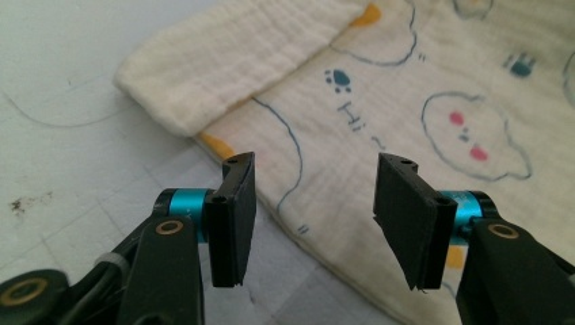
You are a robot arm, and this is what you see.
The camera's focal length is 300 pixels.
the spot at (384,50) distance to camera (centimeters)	17
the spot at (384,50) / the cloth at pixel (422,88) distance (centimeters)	3
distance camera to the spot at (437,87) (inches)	6
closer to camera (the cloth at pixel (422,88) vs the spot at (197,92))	spot at (197,92)
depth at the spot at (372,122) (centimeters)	14
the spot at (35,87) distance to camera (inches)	5
